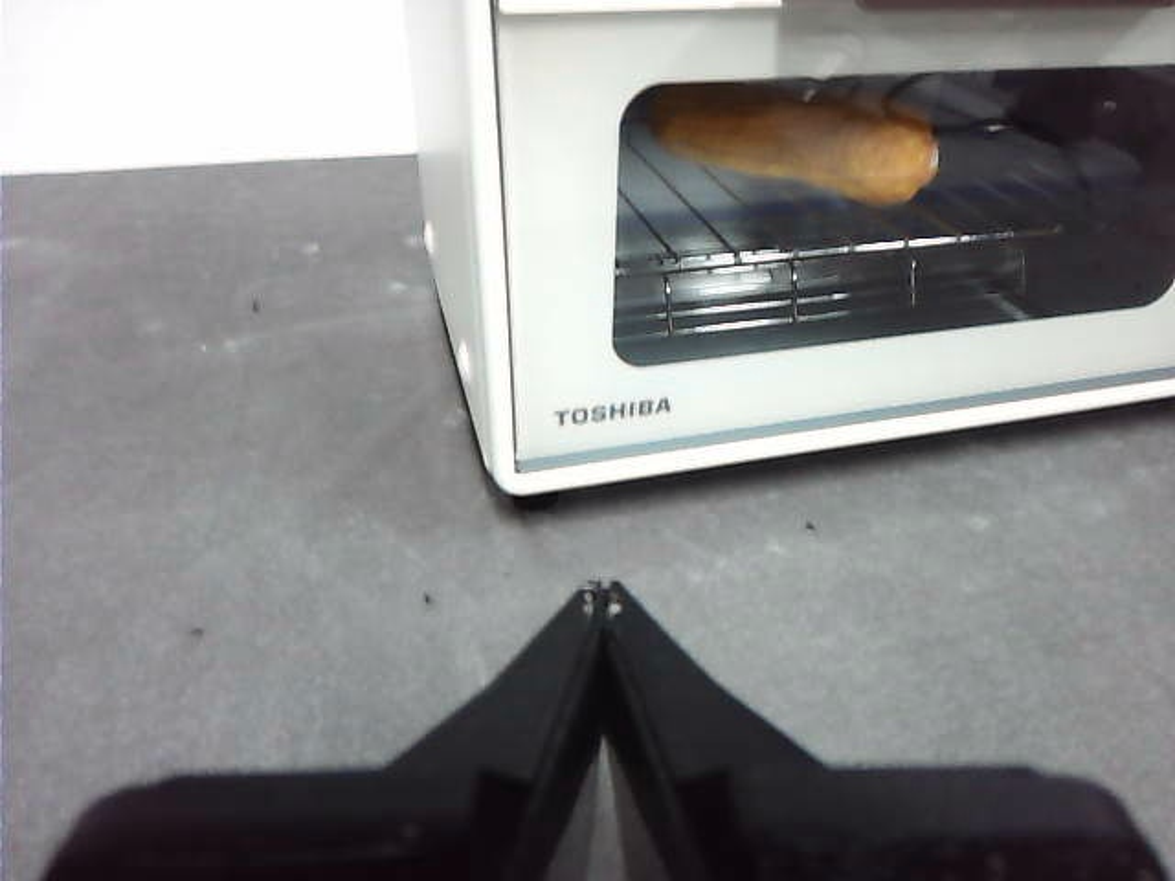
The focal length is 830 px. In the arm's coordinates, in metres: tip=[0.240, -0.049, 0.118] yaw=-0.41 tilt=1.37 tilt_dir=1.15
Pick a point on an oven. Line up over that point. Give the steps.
Oven: at (772, 393)
Where the gripper would land: below the picture
Error right in the picture ≈ 0.062 m
Error up in the picture ≈ 0.172 m
Picture right, in the arm's axes = (cos(yaw), sin(yaw)) = (cos(-0.41), sin(-0.41)) = (0.917, -0.399)
Picture up, in the arm's axes = (-sin(yaw), cos(yaw)) = (0.399, 0.917)
Move = error right × picture right + error up × picture up = 0.062 × (0.917, -0.399) + 0.172 × (0.399, 0.917) = (0.125, 0.133) m
Target = tip + move = (0.240, -0.049) + (0.125, 0.133) = (0.365, 0.084) m
Length of the move = √(0.125² + 0.133²) = 0.183 m
Lined up before moving (within 0.02 m)? 0.183 ≥ 0.02, so no
